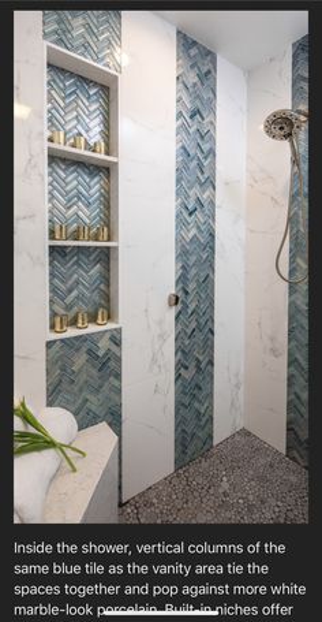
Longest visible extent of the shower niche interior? 1.22 m
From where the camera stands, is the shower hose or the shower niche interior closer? The shower niche interior
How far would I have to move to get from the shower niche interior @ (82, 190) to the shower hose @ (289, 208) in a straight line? 1.06 m
